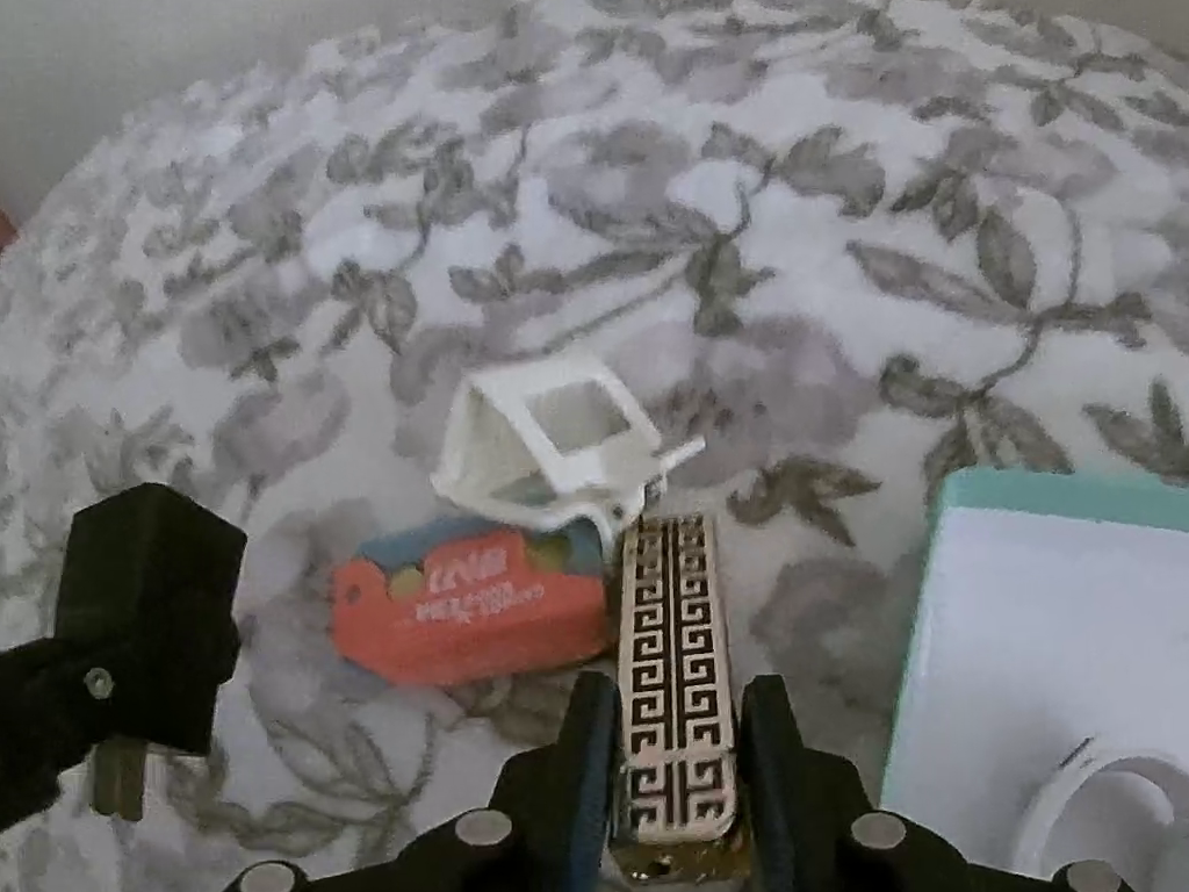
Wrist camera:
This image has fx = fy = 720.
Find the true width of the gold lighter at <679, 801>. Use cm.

1.8 centimetres.

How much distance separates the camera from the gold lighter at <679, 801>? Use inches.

4.0 inches.

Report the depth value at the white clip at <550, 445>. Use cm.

14.8 centimetres.

